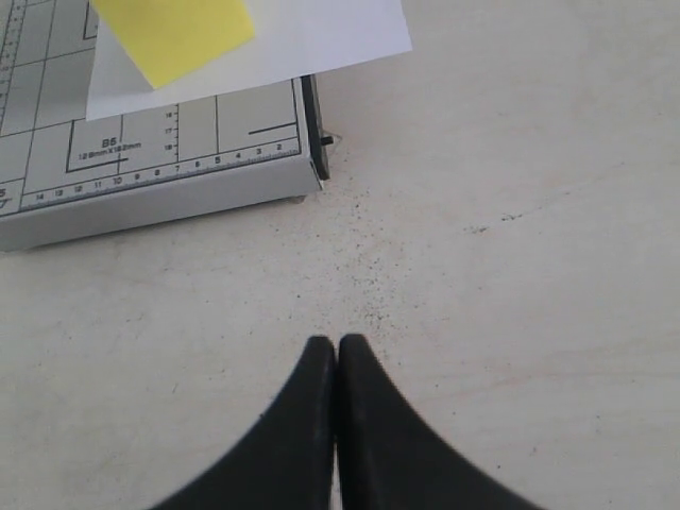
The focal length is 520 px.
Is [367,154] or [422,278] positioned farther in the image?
[367,154]

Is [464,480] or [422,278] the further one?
[422,278]

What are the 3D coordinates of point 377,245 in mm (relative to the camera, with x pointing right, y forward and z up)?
(19, 250, -6)

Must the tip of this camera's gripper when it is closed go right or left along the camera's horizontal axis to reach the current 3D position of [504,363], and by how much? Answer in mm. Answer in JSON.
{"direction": "right", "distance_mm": 69}

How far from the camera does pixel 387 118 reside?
11.00 inches

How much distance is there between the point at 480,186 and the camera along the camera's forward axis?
253 mm

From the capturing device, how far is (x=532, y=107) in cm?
26.5

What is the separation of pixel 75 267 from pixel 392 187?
0.558 feet

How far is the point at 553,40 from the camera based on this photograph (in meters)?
0.280

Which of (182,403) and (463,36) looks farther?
(463,36)

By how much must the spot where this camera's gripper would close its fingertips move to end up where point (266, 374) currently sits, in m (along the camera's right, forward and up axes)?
(-0.032, 0.113, -0.031)

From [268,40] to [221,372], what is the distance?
0.167 meters

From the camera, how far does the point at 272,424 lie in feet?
0.262

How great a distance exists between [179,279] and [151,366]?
43 mm

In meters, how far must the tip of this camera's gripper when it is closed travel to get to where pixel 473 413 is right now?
0.113

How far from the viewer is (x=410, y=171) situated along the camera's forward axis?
26.3 cm

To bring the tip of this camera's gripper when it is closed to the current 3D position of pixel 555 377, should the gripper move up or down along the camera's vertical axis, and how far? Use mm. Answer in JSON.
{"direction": "down", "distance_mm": 26}

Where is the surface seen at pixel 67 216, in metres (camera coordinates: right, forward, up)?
(-0.131, 0.255, 0.009)

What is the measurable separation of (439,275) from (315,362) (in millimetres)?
146

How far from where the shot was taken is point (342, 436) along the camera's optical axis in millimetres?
97

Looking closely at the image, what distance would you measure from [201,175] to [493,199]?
137 mm

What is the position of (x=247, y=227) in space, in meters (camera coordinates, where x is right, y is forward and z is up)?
(-0.047, 0.267, 0.003)

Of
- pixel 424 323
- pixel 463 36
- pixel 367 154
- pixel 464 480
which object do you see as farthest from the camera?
pixel 463 36

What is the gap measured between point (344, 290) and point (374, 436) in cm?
16.7

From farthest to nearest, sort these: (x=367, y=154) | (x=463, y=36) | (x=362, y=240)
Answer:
1. (x=463, y=36)
2. (x=367, y=154)
3. (x=362, y=240)

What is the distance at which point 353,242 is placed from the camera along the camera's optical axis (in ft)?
0.829

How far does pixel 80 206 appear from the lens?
24.9 centimetres
